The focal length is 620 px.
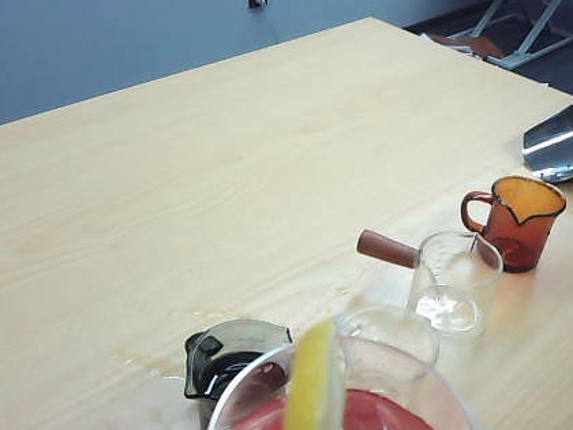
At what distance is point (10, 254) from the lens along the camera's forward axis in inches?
19.52

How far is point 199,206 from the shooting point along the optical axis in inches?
21.86

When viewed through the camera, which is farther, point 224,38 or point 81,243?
point 224,38

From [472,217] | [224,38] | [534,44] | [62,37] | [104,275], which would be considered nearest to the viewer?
[104,275]

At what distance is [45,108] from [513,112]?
1516mm

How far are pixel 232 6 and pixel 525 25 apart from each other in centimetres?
183.5

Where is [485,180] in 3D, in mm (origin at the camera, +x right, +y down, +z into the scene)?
(200, -35, 610)

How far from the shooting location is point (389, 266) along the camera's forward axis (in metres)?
0.497

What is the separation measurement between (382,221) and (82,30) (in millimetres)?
1570

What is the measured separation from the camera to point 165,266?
0.489m

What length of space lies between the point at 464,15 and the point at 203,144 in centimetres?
303.4

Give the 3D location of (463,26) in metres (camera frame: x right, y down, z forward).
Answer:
(0.948, -1.013, 3.293)

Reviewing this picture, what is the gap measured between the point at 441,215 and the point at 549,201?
106 millimetres

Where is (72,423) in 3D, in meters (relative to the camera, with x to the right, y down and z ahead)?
(-0.124, 0.122, 0.375)

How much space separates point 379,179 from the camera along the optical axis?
60.4 cm

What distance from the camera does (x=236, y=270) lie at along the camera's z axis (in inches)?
19.24

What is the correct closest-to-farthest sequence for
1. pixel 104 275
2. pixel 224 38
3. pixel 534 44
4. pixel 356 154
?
pixel 104 275 → pixel 356 154 → pixel 224 38 → pixel 534 44

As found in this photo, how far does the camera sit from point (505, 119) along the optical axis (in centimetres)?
72.4

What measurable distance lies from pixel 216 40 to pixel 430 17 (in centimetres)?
133.5

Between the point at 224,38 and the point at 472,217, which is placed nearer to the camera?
the point at 472,217

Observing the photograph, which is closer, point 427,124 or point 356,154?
point 356,154

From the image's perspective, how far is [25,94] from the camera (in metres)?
1.834

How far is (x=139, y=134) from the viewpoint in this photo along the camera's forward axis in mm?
651
